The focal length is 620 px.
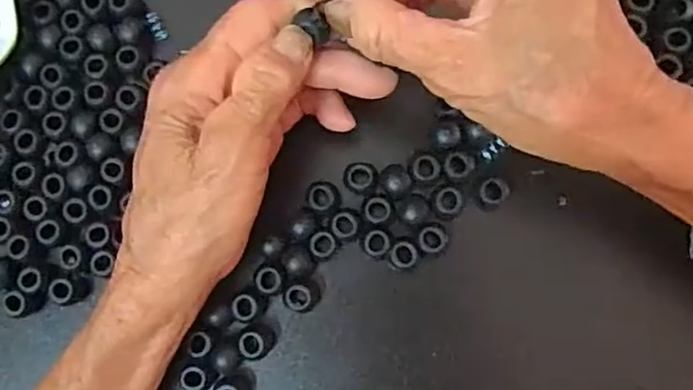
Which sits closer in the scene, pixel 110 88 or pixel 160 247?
pixel 160 247

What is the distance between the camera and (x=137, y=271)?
223mm

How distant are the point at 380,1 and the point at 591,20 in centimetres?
6.8

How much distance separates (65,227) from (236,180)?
0.12 m

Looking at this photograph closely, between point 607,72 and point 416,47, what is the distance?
0.06 metres

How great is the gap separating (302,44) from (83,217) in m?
0.14

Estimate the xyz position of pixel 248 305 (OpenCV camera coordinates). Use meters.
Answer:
(-0.044, 0.049, 0.277)

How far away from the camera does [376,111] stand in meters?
0.31

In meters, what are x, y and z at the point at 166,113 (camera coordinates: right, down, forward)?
(-0.066, -0.030, 0.221)

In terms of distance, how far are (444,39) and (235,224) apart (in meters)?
0.10

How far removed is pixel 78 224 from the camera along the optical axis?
0.933 ft

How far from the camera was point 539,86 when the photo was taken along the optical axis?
18.8 cm

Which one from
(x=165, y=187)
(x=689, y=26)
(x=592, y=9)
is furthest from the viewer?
(x=689, y=26)

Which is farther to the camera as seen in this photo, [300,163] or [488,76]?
[300,163]

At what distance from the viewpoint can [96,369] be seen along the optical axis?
0.767 ft

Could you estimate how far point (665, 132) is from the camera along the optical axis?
0.625 feet

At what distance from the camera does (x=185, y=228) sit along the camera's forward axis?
0.715ft

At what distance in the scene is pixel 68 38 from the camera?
0.29 meters

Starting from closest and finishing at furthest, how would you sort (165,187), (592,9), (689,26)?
(592,9) → (165,187) → (689,26)

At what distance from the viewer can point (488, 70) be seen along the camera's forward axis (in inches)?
7.65

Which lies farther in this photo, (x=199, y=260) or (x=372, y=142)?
(x=372, y=142)

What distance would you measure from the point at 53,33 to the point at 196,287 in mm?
155

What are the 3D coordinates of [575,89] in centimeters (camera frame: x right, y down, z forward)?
(6.8, -3.2, 18.8)
